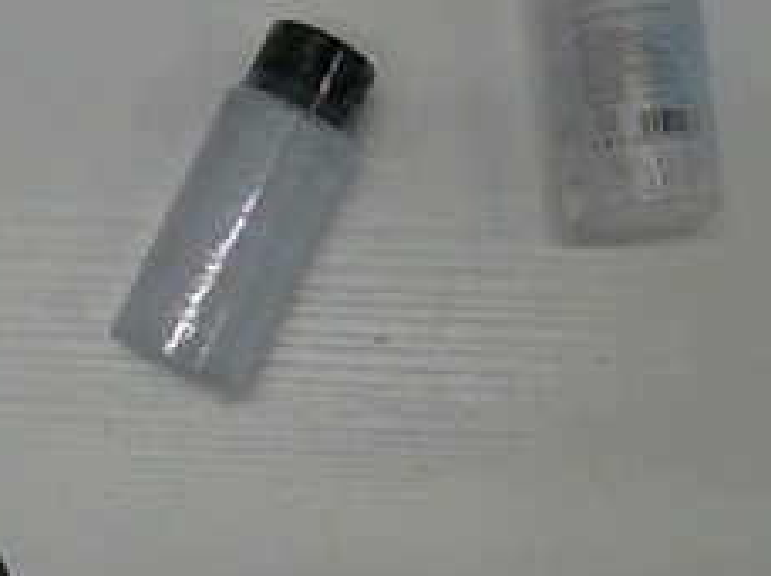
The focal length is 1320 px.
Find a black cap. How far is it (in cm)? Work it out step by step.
Pixel: (314, 72)
Edges: (265, 47), (364, 97)
Size in pixels = √((364 - 265)² + (97 - 47)²) = 111 px
Physical size ≈ 2.7 cm
Depth = focal length × physical size / size in pixels = 1320 × 2.7 / 111 = 32.1 cm
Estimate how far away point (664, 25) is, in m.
0.322
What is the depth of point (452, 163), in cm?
35.2
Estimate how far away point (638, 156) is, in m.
0.321
